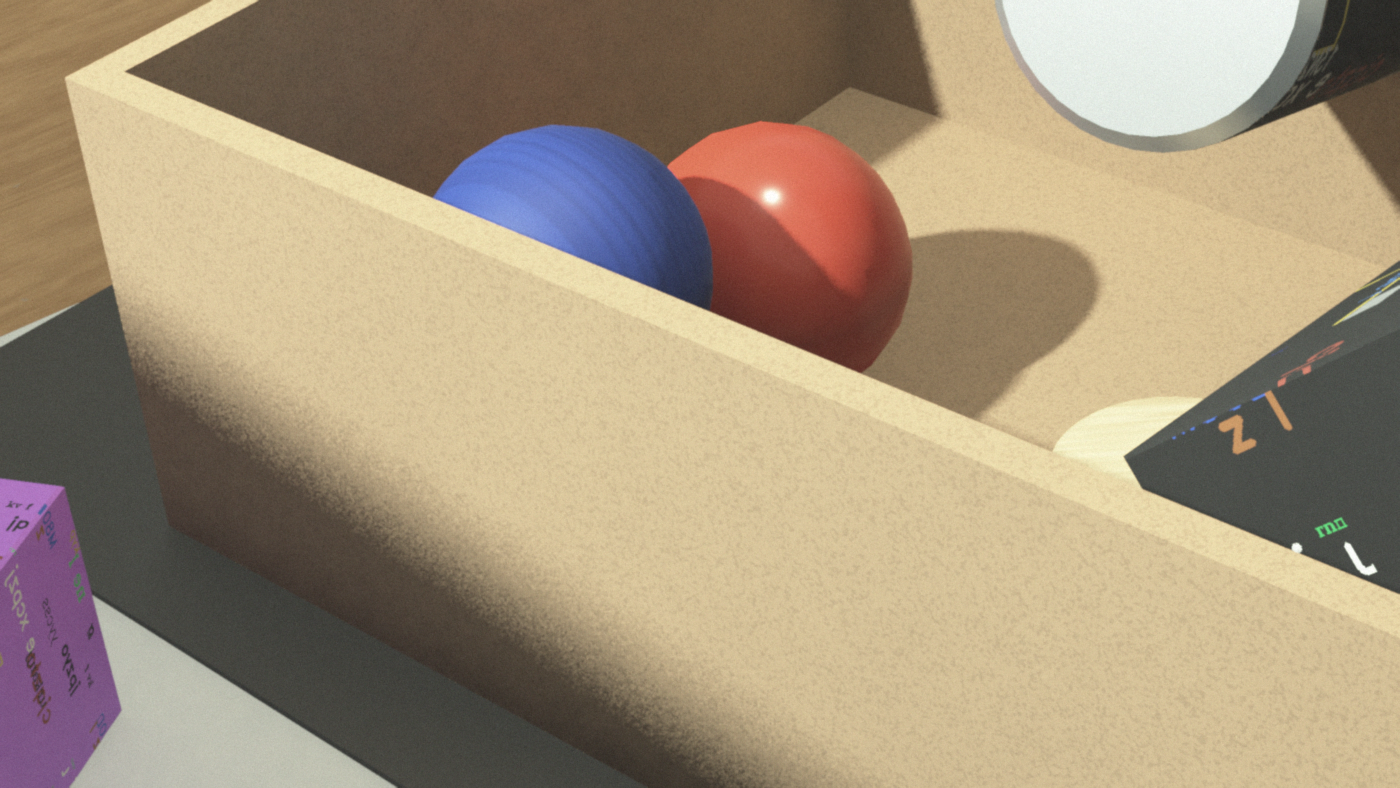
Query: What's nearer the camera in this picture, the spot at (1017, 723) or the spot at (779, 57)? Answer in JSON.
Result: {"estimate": "spot at (1017, 723)"}
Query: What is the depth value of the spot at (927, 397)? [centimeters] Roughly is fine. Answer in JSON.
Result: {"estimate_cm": 66}
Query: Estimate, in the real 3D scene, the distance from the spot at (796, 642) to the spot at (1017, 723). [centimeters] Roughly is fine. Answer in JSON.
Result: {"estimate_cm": 5}
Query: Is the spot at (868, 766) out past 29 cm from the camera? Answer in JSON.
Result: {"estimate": true}
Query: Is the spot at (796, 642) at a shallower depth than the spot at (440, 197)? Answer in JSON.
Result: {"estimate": true}
